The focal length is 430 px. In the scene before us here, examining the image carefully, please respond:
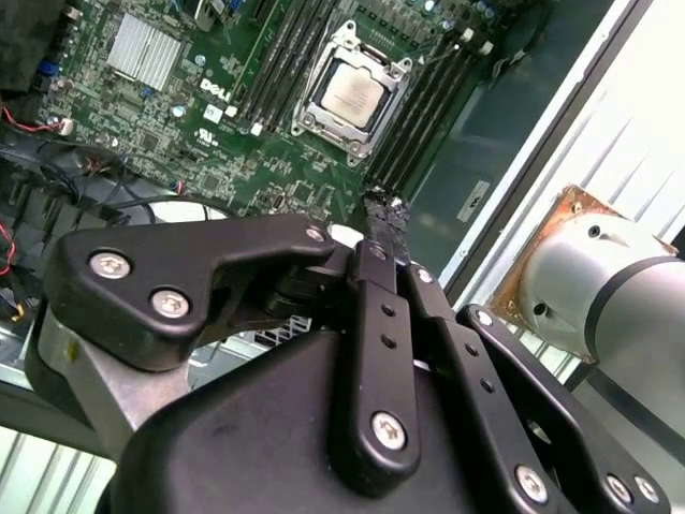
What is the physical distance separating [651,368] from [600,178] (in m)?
0.20

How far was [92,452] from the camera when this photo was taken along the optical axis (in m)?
0.27

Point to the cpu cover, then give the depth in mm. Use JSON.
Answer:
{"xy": [312, 116], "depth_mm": 358}

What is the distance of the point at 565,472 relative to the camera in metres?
0.09

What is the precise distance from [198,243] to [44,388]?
0.04 meters

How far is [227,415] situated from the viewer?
6.0 centimetres

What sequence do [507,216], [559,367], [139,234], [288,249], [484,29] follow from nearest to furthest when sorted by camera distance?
[139,234] < [288,249] < [507,216] < [484,29] < [559,367]

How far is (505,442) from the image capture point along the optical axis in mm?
71

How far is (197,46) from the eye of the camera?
33.6 cm

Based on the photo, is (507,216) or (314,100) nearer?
(507,216)

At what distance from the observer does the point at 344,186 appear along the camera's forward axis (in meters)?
0.39

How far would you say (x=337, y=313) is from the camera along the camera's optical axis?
111 mm

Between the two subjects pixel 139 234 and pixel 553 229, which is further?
pixel 553 229

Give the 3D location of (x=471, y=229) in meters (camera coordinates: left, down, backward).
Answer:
(-0.077, -0.017, -0.254)

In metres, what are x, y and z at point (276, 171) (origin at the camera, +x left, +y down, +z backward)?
(0.058, -0.076, -0.375)

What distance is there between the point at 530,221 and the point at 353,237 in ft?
1.16

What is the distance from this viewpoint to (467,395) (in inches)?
3.14

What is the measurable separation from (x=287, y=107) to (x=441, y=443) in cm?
33.0
